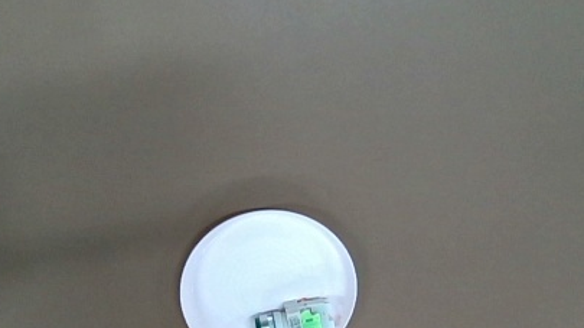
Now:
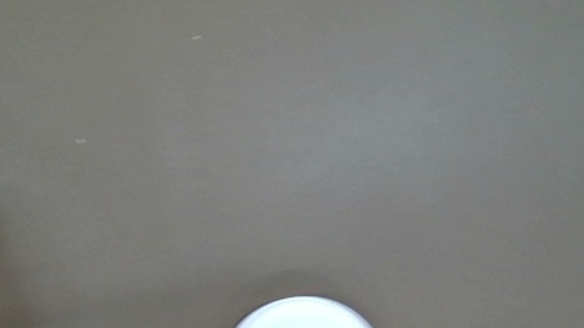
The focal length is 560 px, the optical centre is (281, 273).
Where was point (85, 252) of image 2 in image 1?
[14, 149]
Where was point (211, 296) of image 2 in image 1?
[167, 204]
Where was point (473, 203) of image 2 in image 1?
[473, 106]
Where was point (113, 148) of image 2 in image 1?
[38, 16]
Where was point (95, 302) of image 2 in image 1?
[31, 208]
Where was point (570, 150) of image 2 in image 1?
out of view
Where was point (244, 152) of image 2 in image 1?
[207, 31]
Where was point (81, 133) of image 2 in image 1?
out of view
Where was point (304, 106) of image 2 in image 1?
out of view
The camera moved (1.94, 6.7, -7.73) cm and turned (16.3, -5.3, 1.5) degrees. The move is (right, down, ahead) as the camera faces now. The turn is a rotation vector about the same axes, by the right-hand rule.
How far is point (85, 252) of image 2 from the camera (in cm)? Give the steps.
Same point in image 1: (14, 149)
Lens distortion: small
With the camera's turn undone = (14, 149) rotated by (-16.3, 5.3, -1.5) degrees = (79, 318)
Shift in y = 318 - 252 = 66 px
Pixels from centre = 318 - 273 = 45 px
Depth = (focal length · move down - pixels from centre · move ahead) / shift = (560 · 6.7 - 45 · (-7.73)) / 66 = (3752 - (-347.85)) / 66 = 4099.85 / 66 = 62.1 cm
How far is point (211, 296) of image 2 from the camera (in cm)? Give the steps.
Same point in image 1: (167, 204)
Lens distortion: small
With the camera's turn undone = (167, 204) rotated by (-16.3, 5.3, -1.5) degrees = (220, 367)
Shift in y = 367 - 296 = 71 px
Pixels from centre = 367 - 273 = 94 px
Depth = (focal length · move down - pixels from centre · move ahead) / shift = (560 · 6.7 - 94 · (-7.73)) / 71 = (3752 - (-726.62)) / 71 = 4478.62 / 71 = 63.1 cm
